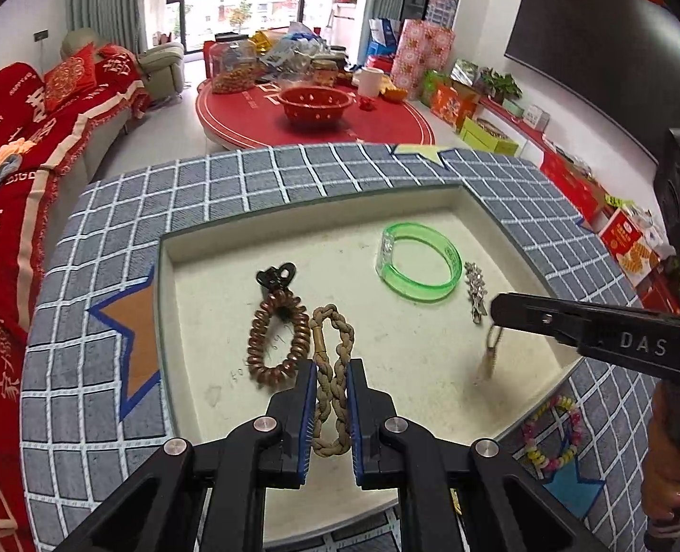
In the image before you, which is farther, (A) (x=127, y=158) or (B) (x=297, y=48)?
(A) (x=127, y=158)

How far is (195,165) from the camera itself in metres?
0.30

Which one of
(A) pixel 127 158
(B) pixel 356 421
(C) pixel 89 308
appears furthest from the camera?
(A) pixel 127 158

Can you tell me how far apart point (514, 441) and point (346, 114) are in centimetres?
80.1

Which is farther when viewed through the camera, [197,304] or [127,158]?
[127,158]

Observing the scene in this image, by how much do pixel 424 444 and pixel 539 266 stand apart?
0.29 m

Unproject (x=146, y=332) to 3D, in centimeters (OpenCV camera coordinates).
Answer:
(-14.0, 4.0, 17.7)

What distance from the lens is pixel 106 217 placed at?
242 millimetres

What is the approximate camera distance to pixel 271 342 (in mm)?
184

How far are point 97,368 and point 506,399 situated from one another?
30.4 centimetres

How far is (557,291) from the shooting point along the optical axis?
0.26 m

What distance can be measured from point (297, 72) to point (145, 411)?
1066 millimetres

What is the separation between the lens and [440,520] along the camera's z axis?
0.135 ft

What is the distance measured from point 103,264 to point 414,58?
255.3 centimetres

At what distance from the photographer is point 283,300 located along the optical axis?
0.18m

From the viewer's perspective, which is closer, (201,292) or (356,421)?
(356,421)

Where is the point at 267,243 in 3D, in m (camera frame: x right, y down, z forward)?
(-0.059, -0.027, 0.234)

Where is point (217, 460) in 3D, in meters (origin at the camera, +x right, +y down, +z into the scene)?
(-0.033, 0.049, 0.063)

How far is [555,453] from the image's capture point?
5.98 inches

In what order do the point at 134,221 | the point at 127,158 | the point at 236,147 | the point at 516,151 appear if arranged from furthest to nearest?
the point at 516,151 → the point at 127,158 → the point at 236,147 → the point at 134,221

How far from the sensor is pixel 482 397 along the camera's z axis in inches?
6.94

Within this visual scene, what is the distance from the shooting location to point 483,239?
0.27 meters

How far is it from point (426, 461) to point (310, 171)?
1.013ft
